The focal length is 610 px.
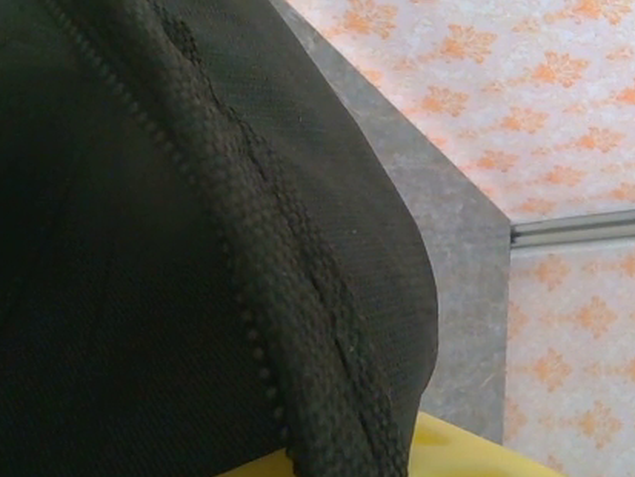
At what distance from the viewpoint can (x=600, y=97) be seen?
1.912 ft

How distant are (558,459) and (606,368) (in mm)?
133

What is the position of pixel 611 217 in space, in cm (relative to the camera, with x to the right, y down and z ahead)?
(40.9, -2.9, 81.1)

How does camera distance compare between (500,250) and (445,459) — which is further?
(500,250)

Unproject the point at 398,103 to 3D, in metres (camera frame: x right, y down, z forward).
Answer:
(0.086, -0.142, 0.629)

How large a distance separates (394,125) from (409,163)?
0.045m

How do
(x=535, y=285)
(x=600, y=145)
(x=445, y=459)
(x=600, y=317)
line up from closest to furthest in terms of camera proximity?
(x=445, y=459) < (x=600, y=145) < (x=600, y=317) < (x=535, y=285)

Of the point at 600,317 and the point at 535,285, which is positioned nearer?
the point at 600,317

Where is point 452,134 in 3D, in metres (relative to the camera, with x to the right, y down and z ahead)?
(0.157, -0.121, 0.689)

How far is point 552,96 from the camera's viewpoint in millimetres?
593

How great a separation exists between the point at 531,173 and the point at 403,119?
0.218m

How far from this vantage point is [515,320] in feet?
2.870

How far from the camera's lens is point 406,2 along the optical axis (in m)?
0.504

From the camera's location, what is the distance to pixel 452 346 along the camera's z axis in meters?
0.664

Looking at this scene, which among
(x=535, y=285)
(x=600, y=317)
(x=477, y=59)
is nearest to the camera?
(x=477, y=59)

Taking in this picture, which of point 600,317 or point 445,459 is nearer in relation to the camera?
point 445,459

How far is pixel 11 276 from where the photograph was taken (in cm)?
16.3

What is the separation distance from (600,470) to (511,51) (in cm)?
53.2

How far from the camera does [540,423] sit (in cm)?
80.1

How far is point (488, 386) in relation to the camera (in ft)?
2.383

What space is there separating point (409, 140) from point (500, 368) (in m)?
0.326

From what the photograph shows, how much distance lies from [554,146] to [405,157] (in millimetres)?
195

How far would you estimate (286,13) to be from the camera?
1.631 ft
